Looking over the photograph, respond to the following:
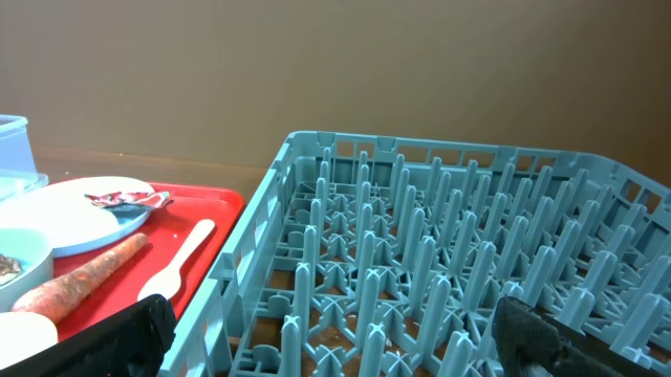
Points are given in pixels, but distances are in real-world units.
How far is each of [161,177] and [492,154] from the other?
21.46 inches

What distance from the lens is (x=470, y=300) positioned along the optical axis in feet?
1.080

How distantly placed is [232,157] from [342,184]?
0.232 metres

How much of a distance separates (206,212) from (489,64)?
48.3cm

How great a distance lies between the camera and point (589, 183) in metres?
0.515

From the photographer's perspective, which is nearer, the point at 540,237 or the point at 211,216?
the point at 540,237

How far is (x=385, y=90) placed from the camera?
1.843ft

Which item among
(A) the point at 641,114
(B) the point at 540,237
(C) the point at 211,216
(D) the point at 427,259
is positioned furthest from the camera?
(A) the point at 641,114

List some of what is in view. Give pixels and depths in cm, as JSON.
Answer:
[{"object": "wall", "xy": [314, 63], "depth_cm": 55.4}, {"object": "red tray", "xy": [223, 207], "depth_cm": 49.6}]

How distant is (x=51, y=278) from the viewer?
0.328 meters

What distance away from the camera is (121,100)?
2.010ft

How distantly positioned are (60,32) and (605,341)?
86.2cm

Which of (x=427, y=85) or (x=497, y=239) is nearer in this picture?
(x=497, y=239)

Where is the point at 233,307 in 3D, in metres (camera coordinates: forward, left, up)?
(0.276, 0.080, -0.098)

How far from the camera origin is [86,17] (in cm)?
55.6

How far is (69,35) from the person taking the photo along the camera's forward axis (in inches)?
22.49

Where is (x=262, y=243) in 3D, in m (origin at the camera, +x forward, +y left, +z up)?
(0.338, 0.069, -0.055)

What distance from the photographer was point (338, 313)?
0.308m
